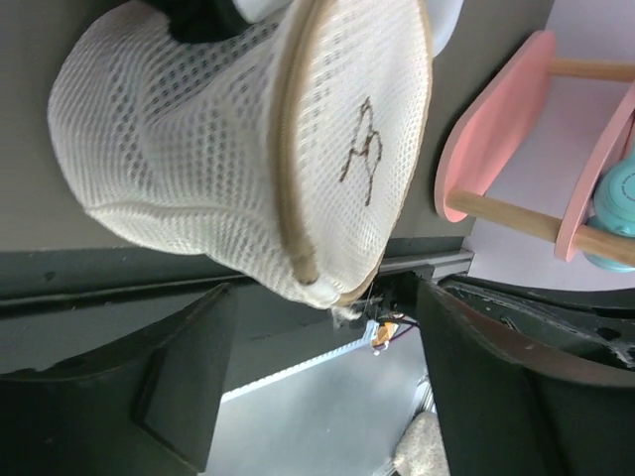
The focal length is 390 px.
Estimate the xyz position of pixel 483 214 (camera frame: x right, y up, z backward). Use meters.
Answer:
(0.220, 0.033, -0.528)

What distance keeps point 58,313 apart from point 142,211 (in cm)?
12.0

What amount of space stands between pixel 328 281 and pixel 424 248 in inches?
21.34

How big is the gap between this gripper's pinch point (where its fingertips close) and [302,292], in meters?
0.010

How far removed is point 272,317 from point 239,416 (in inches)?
4.65

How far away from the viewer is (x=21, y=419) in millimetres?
49

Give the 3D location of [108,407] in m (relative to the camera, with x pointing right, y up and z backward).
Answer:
(-0.035, -0.027, -0.062)

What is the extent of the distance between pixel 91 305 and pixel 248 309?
0.464 feet

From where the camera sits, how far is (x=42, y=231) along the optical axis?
22.0 cm

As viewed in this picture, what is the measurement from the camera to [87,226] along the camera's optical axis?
0.237 metres

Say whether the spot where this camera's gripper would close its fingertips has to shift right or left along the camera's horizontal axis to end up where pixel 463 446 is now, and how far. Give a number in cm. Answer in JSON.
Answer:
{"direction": "right", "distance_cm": 3.4}

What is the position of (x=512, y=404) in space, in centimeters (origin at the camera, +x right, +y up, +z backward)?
(3.4, -3.0, -7.0)

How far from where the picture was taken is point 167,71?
0.149 metres

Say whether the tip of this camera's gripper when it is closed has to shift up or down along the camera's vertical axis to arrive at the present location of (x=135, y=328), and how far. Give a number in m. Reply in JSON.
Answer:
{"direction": "down", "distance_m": 0.048}

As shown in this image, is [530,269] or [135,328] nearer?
[135,328]

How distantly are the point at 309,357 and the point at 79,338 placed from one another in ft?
0.911

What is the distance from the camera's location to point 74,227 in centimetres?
23.2

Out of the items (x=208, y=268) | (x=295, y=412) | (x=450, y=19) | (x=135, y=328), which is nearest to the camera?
(x=450, y=19)

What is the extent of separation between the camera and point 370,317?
556 millimetres

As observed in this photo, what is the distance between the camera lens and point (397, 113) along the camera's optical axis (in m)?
0.195

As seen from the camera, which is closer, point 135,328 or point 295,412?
point 135,328

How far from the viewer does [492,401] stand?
7.8 cm

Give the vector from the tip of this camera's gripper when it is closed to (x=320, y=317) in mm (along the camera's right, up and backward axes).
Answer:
(-3, -76, -318)

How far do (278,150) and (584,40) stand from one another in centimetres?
80.2

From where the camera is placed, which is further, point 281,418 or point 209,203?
point 281,418

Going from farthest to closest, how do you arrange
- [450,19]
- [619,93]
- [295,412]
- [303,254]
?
1. [619,93]
2. [295,412]
3. [450,19]
4. [303,254]

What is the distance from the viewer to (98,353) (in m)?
0.078
